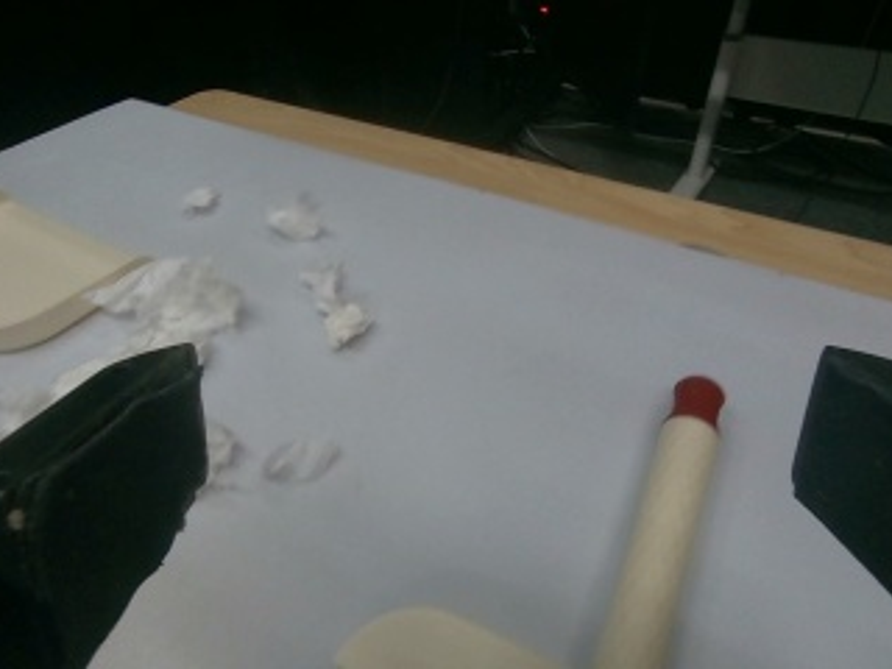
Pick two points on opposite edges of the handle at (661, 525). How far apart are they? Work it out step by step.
Actual span: about 1.9 cm
Edges: (638, 519), (691, 534)
Apparent span = sqrt((691 - 638)^2 + (534 - 519)^2) = 55 px
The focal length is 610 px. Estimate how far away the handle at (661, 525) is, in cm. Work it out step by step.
Depth = focal length * actual span / apparent span = 610 * 1.9 / 55 = 21.1 cm
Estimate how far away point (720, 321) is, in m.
0.326
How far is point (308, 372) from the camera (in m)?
0.307
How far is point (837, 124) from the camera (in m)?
1.799
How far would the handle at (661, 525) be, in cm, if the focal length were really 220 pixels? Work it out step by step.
Depth = focal length * actual span / apparent span = 220 * 1.9 / 55 = 7.6 cm
